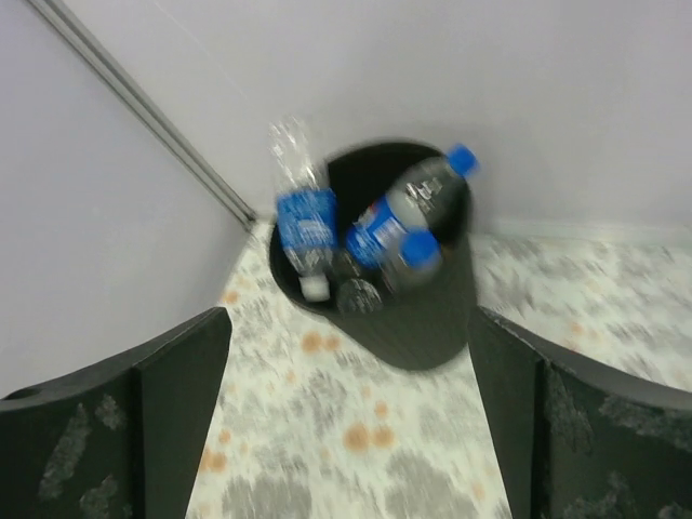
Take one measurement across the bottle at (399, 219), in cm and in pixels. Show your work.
True size ≈ 17.1 cm
Edges: (357, 261), (469, 151)
Size in pixels = √((469 − 357)² + (261 − 151)²) = 157 px
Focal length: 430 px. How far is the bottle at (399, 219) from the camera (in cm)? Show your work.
Depth = focal length × true size ÷ size in pixels = 430 × 17.1 ÷ 157 = 46.8 cm
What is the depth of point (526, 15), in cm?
41.8
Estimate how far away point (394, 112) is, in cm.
58.5
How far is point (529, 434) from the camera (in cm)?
9.8
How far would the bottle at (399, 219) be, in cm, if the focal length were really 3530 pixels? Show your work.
Depth = focal length × true size ÷ size in pixels = 3530 × 17.1 ÷ 157 = 384.5 cm
